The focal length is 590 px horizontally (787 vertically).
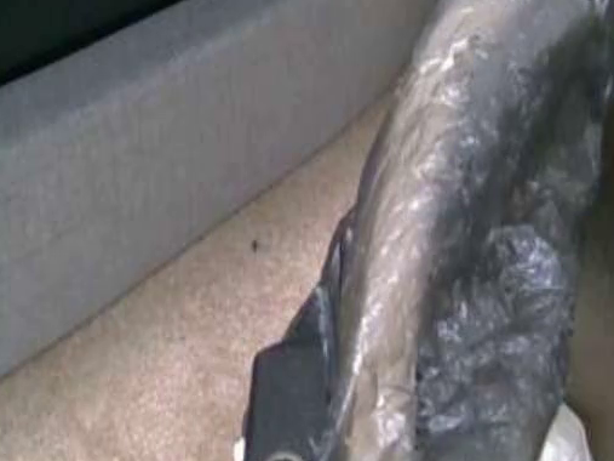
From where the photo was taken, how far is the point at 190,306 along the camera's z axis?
530 mm

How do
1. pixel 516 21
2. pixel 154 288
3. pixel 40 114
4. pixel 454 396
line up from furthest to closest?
pixel 154 288
pixel 40 114
pixel 516 21
pixel 454 396

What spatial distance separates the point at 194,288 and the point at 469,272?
1.484 feet

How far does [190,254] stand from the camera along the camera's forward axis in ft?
1.841

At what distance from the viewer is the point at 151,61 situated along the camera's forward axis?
0.458m

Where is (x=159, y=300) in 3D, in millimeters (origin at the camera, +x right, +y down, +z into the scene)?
(-133, 48, 529)

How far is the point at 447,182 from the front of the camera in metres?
0.112

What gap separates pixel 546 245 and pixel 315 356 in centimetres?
5.1

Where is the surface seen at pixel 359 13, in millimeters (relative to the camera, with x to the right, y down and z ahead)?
(53, -162, 621)

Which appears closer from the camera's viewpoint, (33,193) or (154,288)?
(33,193)

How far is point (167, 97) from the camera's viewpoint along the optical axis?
18.54 inches

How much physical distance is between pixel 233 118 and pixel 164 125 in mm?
75

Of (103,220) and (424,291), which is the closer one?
(424,291)

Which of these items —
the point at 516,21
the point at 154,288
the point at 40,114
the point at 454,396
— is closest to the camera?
the point at 454,396

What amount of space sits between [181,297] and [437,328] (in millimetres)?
451

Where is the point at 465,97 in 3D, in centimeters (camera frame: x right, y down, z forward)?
(3.1, -1.9, 11.9)

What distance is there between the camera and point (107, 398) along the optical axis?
0.472m

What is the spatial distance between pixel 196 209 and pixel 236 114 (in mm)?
74

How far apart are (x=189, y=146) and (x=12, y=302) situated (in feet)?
0.553

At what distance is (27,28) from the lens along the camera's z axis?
40.6cm

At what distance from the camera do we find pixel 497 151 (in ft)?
0.378

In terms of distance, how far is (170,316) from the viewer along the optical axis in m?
0.522

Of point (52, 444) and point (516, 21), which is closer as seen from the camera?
point (516, 21)
